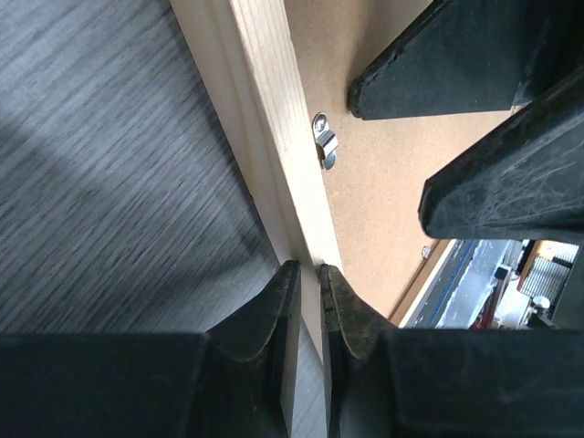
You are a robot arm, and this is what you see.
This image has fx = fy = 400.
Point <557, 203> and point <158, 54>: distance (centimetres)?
9.4 cm
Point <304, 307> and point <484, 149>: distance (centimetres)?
11.2 cm
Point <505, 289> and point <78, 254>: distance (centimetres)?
123.6 cm
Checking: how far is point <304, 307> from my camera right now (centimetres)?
17.1 cm
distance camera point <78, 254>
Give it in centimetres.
9.3 cm
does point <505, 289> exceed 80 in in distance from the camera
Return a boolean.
false
